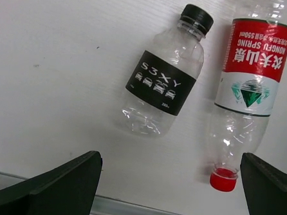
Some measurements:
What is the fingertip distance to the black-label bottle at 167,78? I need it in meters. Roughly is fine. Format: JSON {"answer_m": 0.10}
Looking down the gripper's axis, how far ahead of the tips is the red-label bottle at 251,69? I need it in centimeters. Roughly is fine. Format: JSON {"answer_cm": 12}
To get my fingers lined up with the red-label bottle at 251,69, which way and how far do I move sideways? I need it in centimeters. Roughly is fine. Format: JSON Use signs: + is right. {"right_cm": 7}
